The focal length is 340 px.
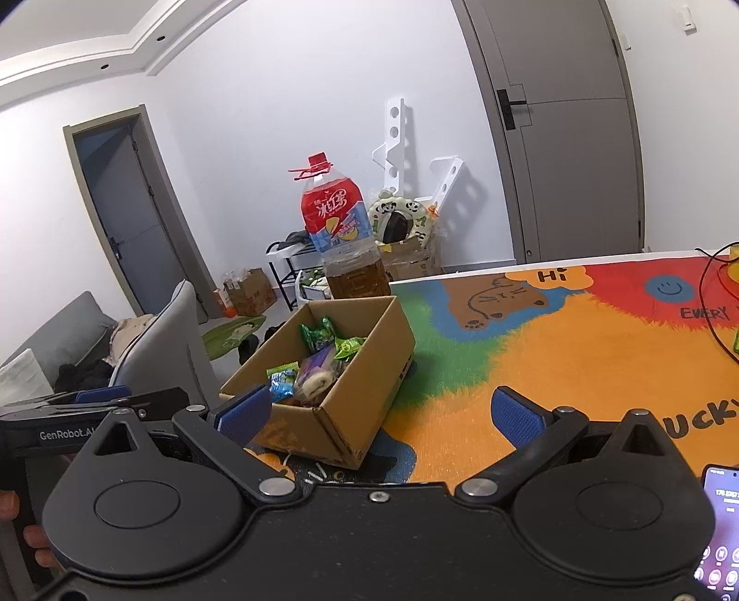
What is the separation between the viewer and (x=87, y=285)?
5.392 ft

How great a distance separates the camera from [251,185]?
7.467 feet

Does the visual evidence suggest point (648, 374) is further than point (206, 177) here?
No

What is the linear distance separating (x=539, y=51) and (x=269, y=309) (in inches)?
100.06

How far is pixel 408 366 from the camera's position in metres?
0.436

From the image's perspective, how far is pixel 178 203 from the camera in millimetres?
2370

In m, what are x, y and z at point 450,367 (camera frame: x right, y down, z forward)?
(0.091, 0.079, 0.434)

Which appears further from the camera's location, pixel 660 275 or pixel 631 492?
pixel 660 275

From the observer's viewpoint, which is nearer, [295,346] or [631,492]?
[631,492]

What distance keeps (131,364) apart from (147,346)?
0.150 feet

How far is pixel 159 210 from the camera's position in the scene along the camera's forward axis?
7.730 feet

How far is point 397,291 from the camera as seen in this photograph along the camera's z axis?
2.195 ft

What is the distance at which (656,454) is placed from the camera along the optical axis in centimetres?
6.1

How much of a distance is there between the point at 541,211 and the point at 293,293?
1820 millimetres

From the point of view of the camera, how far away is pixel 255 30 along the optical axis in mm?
1617

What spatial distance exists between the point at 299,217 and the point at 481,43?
64.06 inches

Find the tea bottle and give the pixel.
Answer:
[342, 241]

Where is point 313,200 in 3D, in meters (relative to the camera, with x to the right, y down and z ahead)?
(-0.106, -0.169, 0.533)
